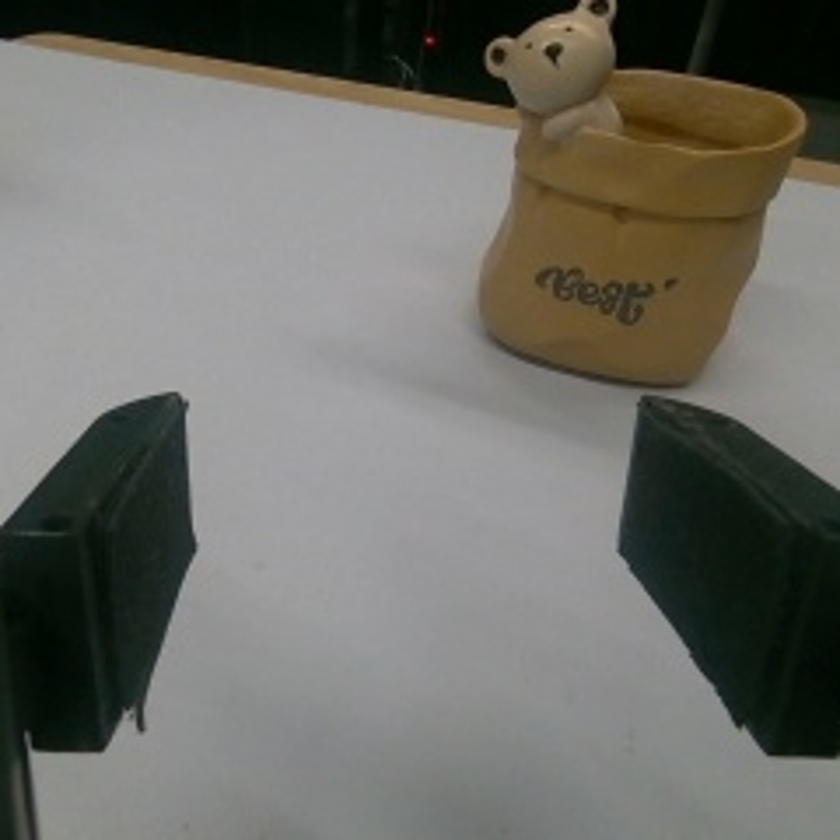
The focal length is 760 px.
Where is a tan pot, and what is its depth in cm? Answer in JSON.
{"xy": [617, 264], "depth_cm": 21.5}
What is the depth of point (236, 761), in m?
0.152
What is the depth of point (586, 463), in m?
0.217
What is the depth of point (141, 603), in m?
0.082
